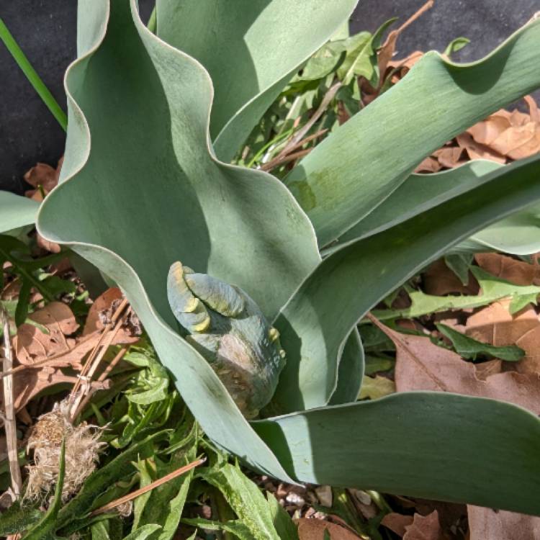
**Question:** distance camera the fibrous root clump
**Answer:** 46.3 centimeters.

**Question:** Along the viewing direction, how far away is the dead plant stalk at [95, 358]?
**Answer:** 50.1 centimeters.

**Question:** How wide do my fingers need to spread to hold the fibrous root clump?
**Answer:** 3.5 centimeters.

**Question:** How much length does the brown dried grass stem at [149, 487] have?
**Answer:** 6.3 centimeters.

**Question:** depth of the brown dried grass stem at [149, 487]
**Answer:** 46.5 centimeters.

